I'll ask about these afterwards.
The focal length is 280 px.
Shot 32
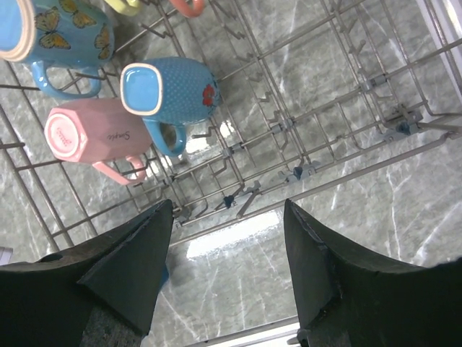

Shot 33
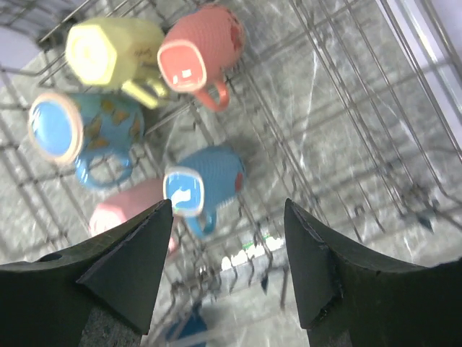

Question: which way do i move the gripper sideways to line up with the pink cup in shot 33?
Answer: Left

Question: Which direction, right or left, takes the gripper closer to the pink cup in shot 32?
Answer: Left

